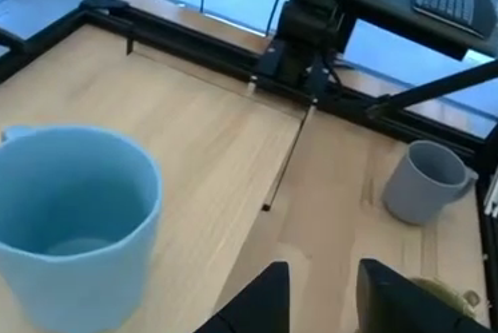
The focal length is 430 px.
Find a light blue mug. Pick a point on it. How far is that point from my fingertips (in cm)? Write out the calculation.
Where the fingertips would meet: at (315, 285), depth ≈ 11.0 cm
Light blue mug: at (62, 198), depth ≈ 25.6 cm
Forward = object depth − fingertip depth = 25.6 − 11.0 = 14.6 cm
Right of the fingertips ≈ -13.7 cm
Down from the fingertips ≈ -2.6 cm
Straight-line distance = √(forward² + right² + down²) = √(14.6² + (-13.7)² + (-2.6)²) = 20.2 cm
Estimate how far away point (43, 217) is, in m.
0.255
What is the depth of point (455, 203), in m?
0.671
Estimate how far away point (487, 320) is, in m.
0.538
